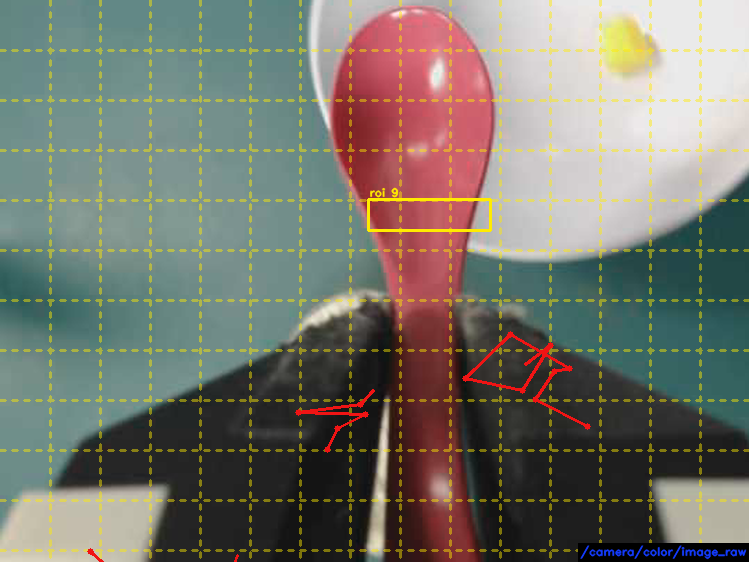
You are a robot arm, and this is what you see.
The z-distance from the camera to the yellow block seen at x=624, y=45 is 11.9 inches.
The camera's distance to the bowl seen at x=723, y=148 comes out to 10.8 inches.
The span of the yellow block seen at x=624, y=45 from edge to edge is 0.6 inches.
